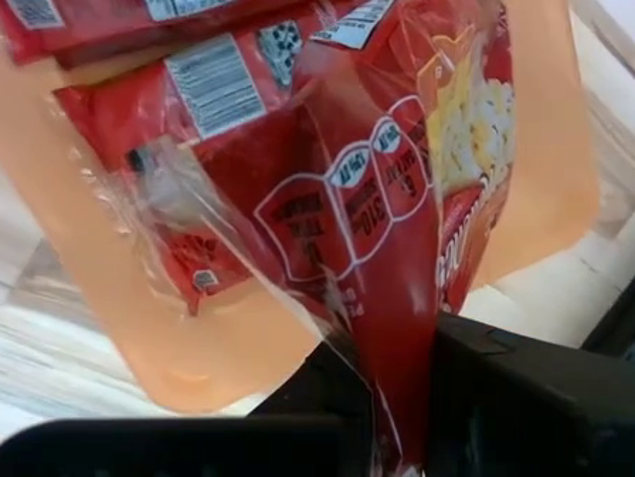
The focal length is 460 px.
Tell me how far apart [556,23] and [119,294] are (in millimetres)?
231

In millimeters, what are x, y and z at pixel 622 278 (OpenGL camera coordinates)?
(172, -23, -248)

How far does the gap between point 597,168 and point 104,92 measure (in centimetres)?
23.0

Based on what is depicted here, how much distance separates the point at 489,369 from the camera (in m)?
0.059

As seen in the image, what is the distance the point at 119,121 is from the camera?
18.1 centimetres

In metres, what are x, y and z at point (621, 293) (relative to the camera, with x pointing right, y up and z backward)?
(0.173, -0.031, -0.250)

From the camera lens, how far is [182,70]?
174 mm

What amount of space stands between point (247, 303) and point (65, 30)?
0.128 metres

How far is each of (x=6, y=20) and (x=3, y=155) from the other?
0.165ft

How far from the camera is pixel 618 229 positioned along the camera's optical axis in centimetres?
23.9

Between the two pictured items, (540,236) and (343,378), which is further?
(540,236)

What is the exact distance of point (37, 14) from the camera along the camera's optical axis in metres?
0.165

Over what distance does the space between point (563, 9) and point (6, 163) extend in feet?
0.807

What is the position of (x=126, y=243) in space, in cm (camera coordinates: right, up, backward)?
(-8.2, -0.2, -20.2)

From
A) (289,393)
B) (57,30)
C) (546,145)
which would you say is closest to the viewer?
(289,393)

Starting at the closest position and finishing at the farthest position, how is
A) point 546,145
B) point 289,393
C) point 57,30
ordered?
1. point 289,393
2. point 57,30
3. point 546,145

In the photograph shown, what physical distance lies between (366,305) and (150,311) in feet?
0.546

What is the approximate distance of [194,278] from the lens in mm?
208

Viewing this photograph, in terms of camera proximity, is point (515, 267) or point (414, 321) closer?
point (414, 321)

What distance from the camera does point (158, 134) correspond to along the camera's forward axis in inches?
7.09

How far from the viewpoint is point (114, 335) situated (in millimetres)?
214

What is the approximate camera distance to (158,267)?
8.12 inches
